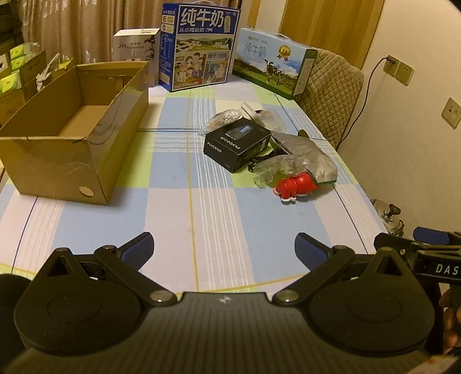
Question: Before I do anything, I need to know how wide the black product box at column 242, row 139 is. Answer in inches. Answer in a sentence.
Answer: The width of the black product box at column 242, row 139 is 3.4in.

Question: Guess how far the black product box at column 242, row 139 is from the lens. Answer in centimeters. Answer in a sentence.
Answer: Looking through the camera, the black product box at column 242, row 139 is about 41.4cm away.

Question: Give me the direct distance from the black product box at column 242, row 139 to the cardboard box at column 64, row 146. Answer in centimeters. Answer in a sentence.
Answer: The cardboard box at column 64, row 146 lies at a distance from the black product box at column 242, row 139 of about 31.1cm.

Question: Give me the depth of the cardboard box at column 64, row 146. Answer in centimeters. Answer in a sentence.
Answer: The cardboard box at column 64, row 146 appears at a camera distance of 21.6cm.

